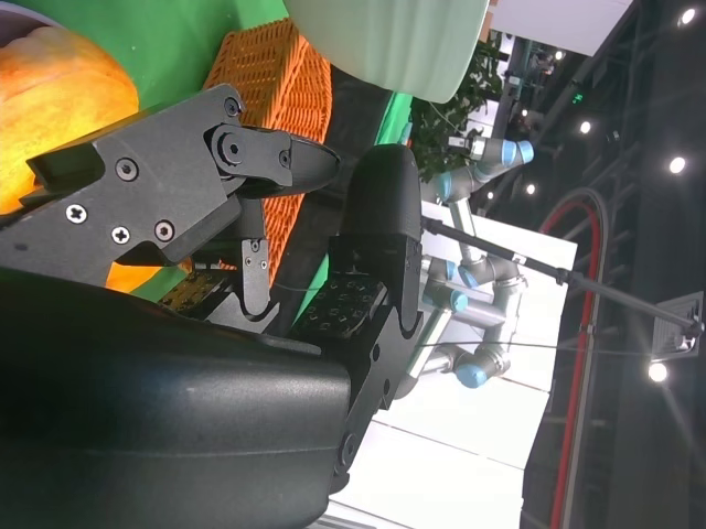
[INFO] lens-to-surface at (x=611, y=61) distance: 5.6m.
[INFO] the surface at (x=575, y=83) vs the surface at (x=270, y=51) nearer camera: The surface at (x=270, y=51).
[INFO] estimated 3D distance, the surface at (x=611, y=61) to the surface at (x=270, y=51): 6.7m.
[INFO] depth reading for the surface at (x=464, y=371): 1.8m.
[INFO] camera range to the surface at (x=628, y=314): 4.0m.
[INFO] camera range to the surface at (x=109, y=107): 0.2m.
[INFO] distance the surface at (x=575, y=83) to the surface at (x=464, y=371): 5.7m.
